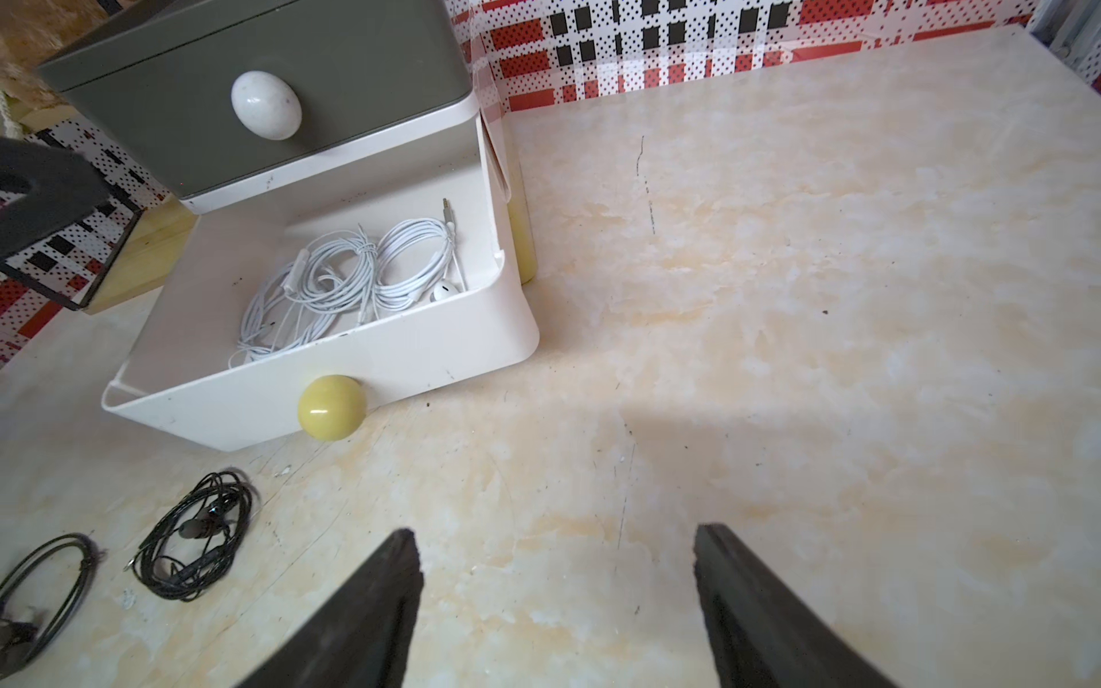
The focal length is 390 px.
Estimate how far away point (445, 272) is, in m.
0.248
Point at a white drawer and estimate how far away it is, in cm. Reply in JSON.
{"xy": [387, 194], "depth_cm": 31.1}
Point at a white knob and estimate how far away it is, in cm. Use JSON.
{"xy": [261, 96], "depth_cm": 18.9}
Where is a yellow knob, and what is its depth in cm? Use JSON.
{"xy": [334, 402], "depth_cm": 17.6}
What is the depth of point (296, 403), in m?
0.197
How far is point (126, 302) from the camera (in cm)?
48.6
